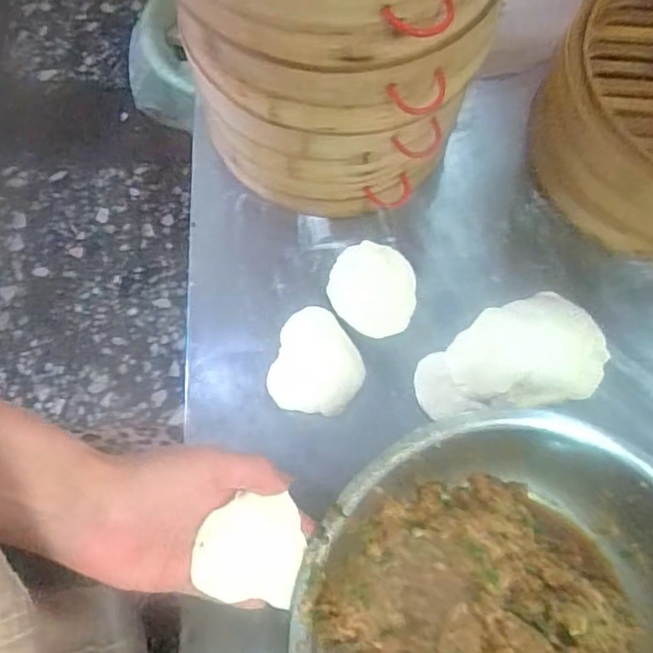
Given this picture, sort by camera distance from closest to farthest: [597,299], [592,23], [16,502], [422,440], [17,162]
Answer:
[16,502] < [422,440] < [592,23] < [597,299] < [17,162]

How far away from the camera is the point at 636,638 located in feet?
1.34

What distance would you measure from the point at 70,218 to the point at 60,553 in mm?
1286

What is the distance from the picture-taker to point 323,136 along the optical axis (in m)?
0.41

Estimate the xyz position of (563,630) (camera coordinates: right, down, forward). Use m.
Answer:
(0.145, 0.186, 0.374)

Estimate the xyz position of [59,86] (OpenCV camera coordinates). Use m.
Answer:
(-0.682, -0.612, 1.561)

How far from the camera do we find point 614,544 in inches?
17.09

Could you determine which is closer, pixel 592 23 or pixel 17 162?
pixel 592 23

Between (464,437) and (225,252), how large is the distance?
9.88 inches

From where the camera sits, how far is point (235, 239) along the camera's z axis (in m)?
0.52

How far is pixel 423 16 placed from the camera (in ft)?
1.06

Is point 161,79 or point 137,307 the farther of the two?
point 137,307

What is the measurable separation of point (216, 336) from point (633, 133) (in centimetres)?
34.5

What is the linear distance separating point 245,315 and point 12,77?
1.46 m

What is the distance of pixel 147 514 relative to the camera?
11.74 inches

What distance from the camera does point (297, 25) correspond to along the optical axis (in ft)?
1.05

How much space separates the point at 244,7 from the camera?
32.1 centimetres

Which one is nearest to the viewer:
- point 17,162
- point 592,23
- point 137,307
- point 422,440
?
point 422,440

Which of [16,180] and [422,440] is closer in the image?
[422,440]

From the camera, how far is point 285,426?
464 mm

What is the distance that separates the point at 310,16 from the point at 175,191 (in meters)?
1.19

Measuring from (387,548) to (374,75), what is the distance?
307 mm

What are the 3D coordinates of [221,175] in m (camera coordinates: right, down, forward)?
(-0.092, -0.132, 0.535)
